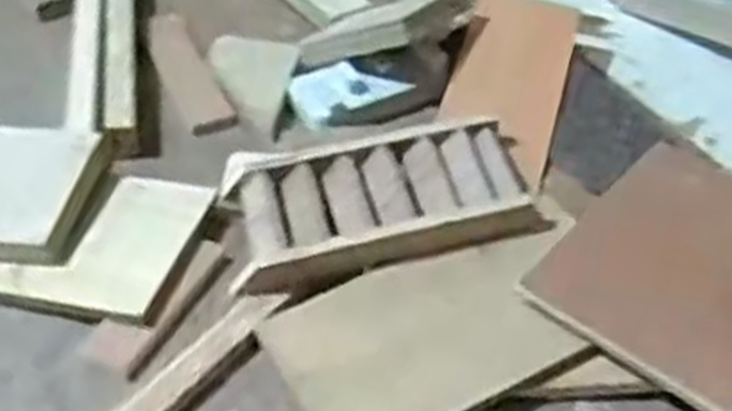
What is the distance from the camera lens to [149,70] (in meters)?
0.777

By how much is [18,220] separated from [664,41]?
48.1cm

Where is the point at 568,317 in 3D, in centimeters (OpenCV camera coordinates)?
(10.9, 6.0, 58.5)

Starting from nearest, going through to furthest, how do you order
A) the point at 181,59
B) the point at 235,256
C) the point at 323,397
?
the point at 323,397 → the point at 235,256 → the point at 181,59

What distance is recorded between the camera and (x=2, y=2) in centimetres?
84.8

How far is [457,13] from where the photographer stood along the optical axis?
78.0cm

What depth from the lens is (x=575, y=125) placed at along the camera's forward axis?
69.9 cm

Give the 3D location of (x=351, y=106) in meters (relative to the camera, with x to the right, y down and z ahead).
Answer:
(-0.009, -0.068, 0.748)

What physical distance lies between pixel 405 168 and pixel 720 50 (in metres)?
0.296

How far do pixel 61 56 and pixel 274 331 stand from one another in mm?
325

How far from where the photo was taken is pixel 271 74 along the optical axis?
763 millimetres

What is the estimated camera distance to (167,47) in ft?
2.609

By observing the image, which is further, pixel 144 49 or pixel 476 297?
pixel 144 49

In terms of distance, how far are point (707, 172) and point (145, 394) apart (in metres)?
0.373

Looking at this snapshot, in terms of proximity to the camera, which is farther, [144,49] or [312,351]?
[144,49]

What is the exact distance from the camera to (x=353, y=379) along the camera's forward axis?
0.588m

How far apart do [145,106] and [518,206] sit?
27.2 centimetres

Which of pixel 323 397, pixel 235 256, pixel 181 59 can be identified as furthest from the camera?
pixel 181 59

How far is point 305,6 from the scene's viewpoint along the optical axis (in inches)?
33.30

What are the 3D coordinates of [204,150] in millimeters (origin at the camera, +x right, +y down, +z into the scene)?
(-107, -37, 741)

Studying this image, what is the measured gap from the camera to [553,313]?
23.18 inches

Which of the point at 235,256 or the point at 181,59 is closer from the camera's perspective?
the point at 235,256

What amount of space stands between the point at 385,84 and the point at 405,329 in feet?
0.693
